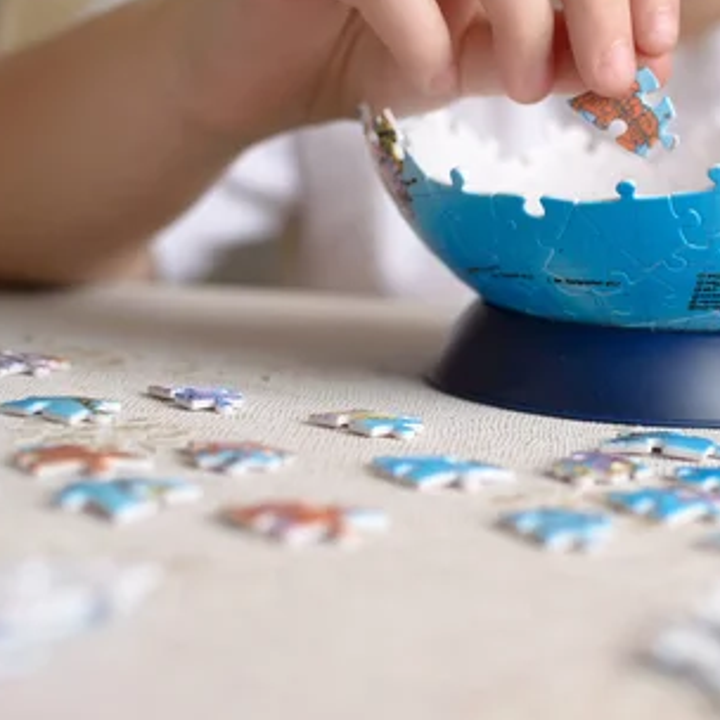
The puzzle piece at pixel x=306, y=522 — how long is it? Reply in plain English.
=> 2.9 cm or so.
